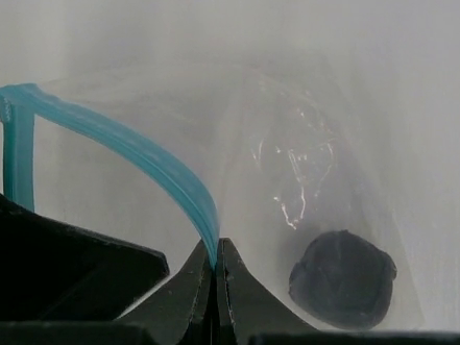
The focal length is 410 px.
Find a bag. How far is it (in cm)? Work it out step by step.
Pixel: (242, 145)
Edge pixels: (33, 209), (380, 189)
Size in the image = sqrt((380 - 33)^2 + (209 - 189)^2) = 348 px
Physical size ≈ 24.0 cm
Depth = focal length * physical size / size in the image = 410 * 24.0 / 348 = 28.3 cm
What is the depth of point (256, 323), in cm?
7.7
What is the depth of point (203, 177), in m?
0.282
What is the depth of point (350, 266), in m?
0.259
